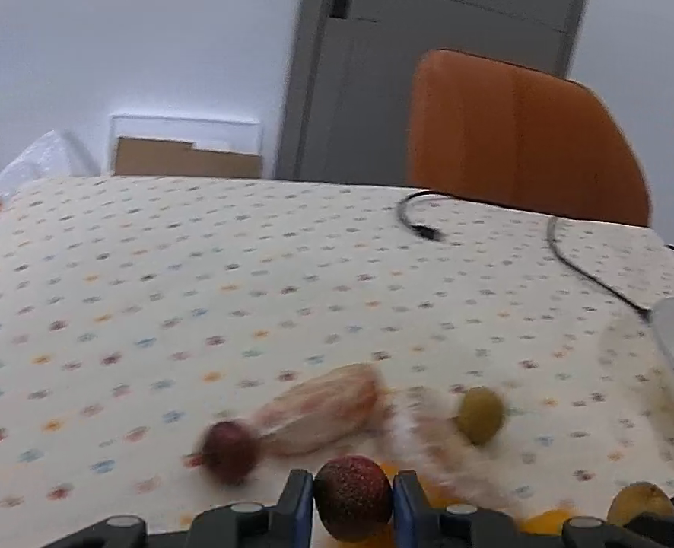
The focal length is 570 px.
The distance between the lens and the orange chair seen at (522,147) is 0.771 m.
The distance from the camera to the green fruit seen at (481,415) is 0.246 m.
Along the viewing axis, point (86,488) lies beyond the dark red round fruit seen at (353,498) by 0.060 m.
Taking depth into account, point (217,30) and the green fruit seen at (481,415) are 1.570 m apart.
Relative to the camera, point (355,129) sits at a depth of 1.727 m.
Along the camera's viewing axis, point (494,421) is 0.247 m out.
